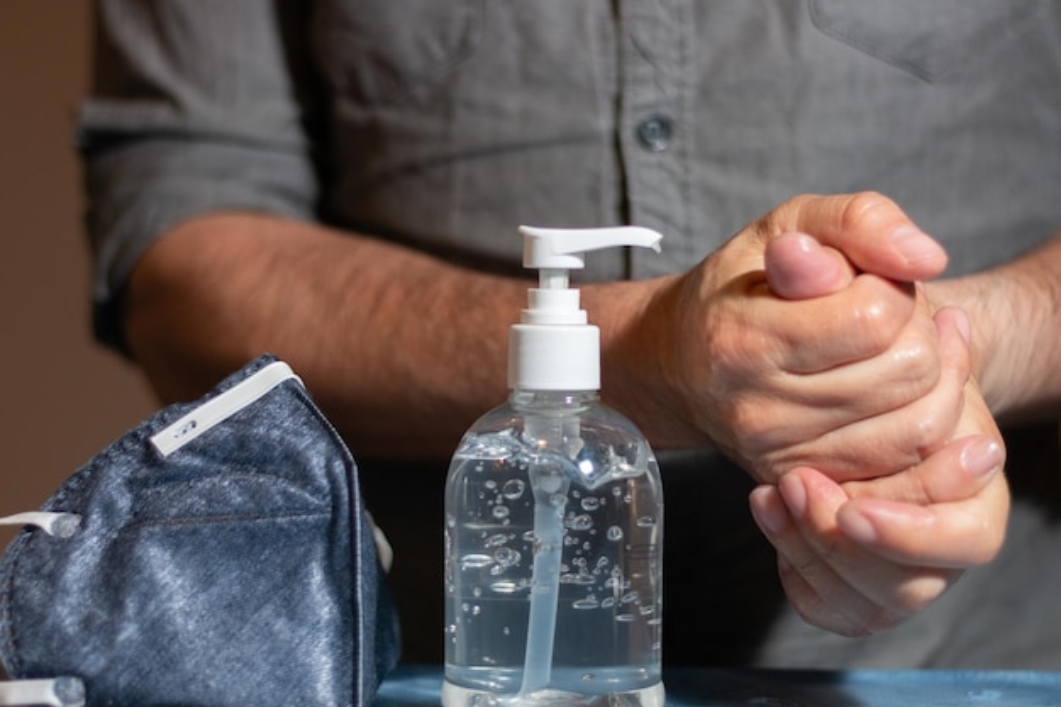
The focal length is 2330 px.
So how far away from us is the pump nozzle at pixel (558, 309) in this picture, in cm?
I'd estimate 76.0 cm.
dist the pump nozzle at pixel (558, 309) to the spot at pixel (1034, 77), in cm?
Straight line: 33.5 cm.
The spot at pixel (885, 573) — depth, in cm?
It's 77.1 cm away.
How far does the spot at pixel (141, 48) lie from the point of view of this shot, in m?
Maybe 1.091 m.
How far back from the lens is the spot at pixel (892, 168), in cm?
The camera is 98.3 cm from the spot at pixel (892, 168).
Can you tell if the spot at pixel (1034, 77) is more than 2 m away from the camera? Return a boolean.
False
